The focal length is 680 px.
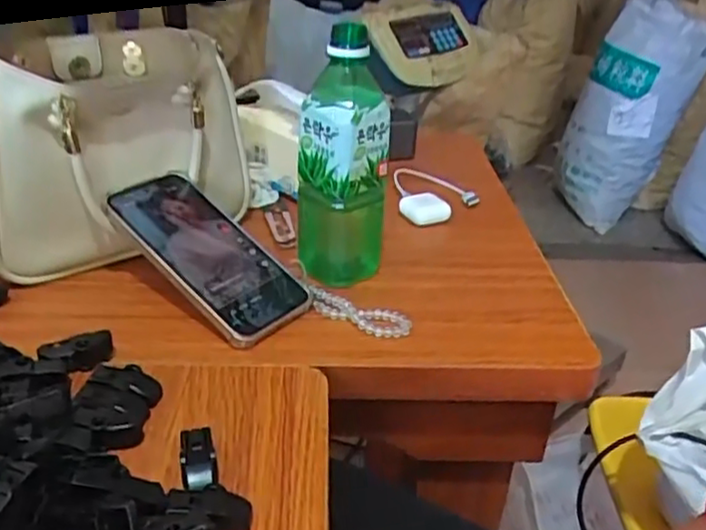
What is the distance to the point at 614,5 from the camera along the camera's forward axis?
8.182 ft

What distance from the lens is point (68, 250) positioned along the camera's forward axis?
0.546 m

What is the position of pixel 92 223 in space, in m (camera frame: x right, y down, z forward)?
(-0.202, -0.032, 0.525)

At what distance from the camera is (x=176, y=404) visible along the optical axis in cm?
42.9

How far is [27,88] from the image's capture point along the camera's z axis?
1.533 ft

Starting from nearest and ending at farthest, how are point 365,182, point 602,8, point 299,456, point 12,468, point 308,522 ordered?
point 12,468
point 308,522
point 299,456
point 365,182
point 602,8

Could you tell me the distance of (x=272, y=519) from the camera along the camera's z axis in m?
0.359

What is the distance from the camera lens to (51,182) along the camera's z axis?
1.639 ft

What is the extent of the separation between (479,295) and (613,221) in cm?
156.9

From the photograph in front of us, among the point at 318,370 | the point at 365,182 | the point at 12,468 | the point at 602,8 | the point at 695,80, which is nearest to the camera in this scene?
the point at 12,468

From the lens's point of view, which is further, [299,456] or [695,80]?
[695,80]

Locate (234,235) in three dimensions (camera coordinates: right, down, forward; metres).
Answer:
(-0.095, -0.024, 0.542)

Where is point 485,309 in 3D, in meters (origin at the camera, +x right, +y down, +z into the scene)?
(0.106, 0.036, 0.542)

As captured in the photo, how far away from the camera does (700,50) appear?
1728 millimetres

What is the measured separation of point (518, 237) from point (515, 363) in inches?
7.40

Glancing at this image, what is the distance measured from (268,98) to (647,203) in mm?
1620

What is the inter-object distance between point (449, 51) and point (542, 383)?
0.842 metres

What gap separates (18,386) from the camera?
1.361ft

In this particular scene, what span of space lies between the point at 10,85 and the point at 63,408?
0.232 metres

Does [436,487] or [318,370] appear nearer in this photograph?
[318,370]

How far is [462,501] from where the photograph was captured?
1.913 ft

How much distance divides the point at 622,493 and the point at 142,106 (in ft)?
2.167

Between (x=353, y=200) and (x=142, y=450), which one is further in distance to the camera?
(x=353, y=200)
